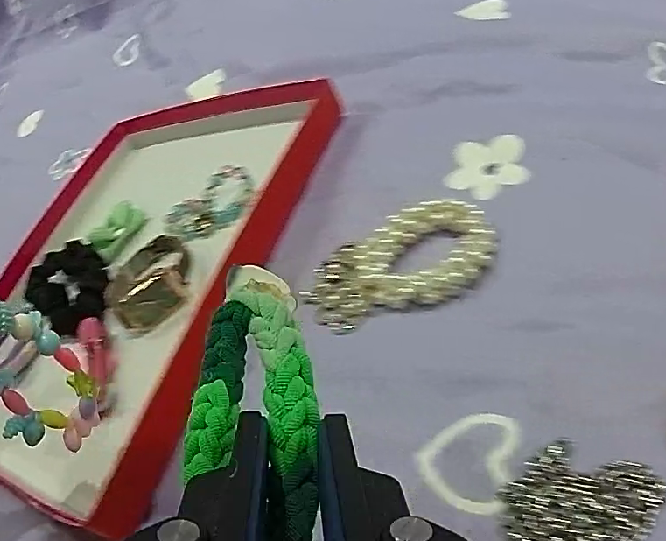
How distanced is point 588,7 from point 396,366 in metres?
0.28

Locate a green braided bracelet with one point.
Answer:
(276,385)

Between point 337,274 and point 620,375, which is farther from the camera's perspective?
point 337,274

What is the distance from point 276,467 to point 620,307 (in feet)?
0.51

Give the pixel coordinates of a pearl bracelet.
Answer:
[407, 255]

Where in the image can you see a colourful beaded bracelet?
[39, 390]

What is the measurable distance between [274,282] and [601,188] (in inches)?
6.74

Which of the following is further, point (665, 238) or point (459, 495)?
point (665, 238)

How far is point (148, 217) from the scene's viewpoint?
1.167ft

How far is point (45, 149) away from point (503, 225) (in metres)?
0.45

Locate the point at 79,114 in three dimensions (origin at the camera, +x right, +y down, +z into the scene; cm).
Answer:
(-25.7, -16.3, 49.3)

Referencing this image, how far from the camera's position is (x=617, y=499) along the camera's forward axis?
150mm

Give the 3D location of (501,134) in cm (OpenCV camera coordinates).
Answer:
(9.1, -7.3, 27.3)

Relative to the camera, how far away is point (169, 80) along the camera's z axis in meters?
0.47

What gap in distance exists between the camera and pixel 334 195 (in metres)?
0.29

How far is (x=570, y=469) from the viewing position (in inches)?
6.42

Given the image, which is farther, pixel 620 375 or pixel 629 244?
pixel 629 244

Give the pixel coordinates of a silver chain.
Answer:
(582, 500)

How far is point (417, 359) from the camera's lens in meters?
0.21

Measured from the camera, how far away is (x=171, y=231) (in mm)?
332

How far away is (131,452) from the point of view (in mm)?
196
